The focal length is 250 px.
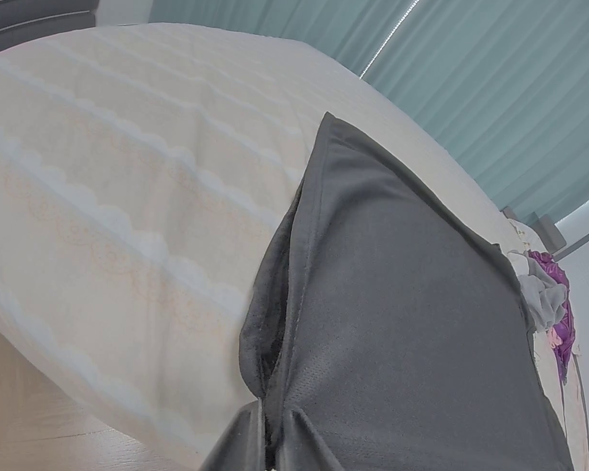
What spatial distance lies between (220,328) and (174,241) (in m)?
0.059

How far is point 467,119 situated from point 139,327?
184.7 centimetres

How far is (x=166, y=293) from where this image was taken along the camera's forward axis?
11.8 cm

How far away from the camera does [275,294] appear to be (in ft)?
0.452

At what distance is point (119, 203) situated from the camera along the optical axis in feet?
0.435

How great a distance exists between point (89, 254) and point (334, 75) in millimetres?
890

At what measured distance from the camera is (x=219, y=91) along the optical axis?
290 millimetres

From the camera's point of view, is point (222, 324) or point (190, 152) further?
point (190, 152)

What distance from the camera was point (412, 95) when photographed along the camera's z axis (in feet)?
4.519

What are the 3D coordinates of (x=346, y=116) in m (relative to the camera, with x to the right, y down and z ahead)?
(0.104, -0.237, 0.479)

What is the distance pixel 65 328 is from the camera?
0.087 meters

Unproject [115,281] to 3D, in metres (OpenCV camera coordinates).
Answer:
(-0.092, 0.021, 0.108)

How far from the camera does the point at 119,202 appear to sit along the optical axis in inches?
5.22

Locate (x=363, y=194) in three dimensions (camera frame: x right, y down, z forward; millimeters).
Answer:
(73, -44, 267)

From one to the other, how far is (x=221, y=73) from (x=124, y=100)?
0.607 ft

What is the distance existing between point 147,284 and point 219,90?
0.898ft

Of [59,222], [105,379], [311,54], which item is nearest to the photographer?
[105,379]

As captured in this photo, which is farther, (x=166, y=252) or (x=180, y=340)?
(x=166, y=252)

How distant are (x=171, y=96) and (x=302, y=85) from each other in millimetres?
323

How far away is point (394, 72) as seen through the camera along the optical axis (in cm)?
133.9

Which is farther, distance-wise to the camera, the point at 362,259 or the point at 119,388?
the point at 362,259

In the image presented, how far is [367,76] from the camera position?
55.17 inches

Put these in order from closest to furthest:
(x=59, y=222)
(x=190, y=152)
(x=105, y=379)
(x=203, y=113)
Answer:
1. (x=105, y=379)
2. (x=59, y=222)
3. (x=190, y=152)
4. (x=203, y=113)
